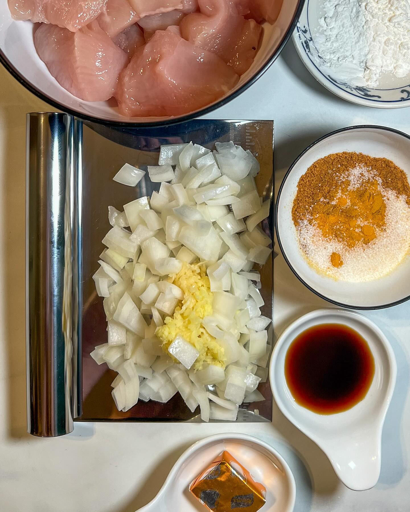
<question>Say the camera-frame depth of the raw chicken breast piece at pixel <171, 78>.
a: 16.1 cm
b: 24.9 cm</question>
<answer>b: 24.9 cm</answer>
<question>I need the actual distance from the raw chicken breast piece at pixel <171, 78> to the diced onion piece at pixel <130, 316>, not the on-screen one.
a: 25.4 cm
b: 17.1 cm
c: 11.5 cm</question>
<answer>c: 11.5 cm</answer>
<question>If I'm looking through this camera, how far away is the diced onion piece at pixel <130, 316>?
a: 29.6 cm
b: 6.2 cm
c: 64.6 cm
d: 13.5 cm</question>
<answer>a: 29.6 cm</answer>
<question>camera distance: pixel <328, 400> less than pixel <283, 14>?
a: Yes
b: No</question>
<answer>b: No</answer>
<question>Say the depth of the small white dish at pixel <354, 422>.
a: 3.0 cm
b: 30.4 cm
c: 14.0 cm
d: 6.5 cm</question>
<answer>b: 30.4 cm</answer>
